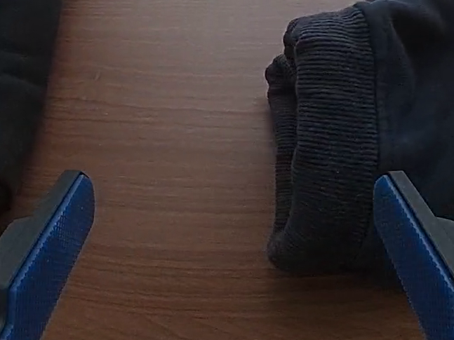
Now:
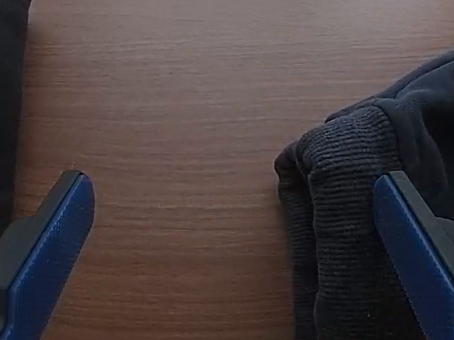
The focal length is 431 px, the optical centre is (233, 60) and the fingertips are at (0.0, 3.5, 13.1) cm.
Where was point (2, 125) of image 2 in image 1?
[43, 35]
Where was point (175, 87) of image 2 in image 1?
[191, 18]
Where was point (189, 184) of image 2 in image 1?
[194, 91]
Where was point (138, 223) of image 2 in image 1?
[148, 119]
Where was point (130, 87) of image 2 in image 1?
[152, 17]
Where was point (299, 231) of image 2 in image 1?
[283, 128]
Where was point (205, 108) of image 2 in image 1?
[214, 34]
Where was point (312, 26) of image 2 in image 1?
out of view
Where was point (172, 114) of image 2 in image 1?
[186, 38]
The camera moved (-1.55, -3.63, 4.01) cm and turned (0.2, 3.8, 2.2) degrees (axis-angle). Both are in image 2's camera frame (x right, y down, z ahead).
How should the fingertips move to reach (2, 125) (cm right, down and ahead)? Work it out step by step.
Same point in image 1: (43, 35)
Lens distortion: too large to triangulate
Depth ≈ 16.5 cm
Right of the camera ≈ -9.9 cm
Down from the camera ≈ 2.8 cm
Offset = (right, down, depth) - fingertips = (-9.9, 2.8, 16.5) - (0.0, 3.5, 13.1) = (-9.9, -0.7, 3.4) cm
Between the fingers? no
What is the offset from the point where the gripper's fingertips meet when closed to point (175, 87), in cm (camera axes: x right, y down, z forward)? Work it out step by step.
Same point in image 1: (191, 18)
Lens distortion: small
Corrected for the turn = (191, 18) rotated by (-0.2, -3.8, -2.2) degrees = (160, 21)
Parallax in y = 21 - 87 = -66 px
Pixels from centre = 21 - 60 = -39 px
Depth = (focal length · move down - pixels from centre · move ahead) / parallax = (431 · (-3.63) - (-39) · 4.01) / (-66) = (-1564.53 - (-156.39)) / (-66) = -1408.14 / (-66) = 21.3 cm
Right of the camera = (x - centre x) · depth / focal length = (175 - 233) · 21.3 / 431 = -2.9 cm
Down from the camera = (y - centre y) · depth / focal length = (87 - 60) · 21.3 / 431 = 1.3 cm
Offset = (right, down, depth) - fingertips = (-2.9, 1.3, 21.3) - (0.0, 3.5, 13.1) = (-2.9, -2.2, 8.2) cm
Between the fingers? no
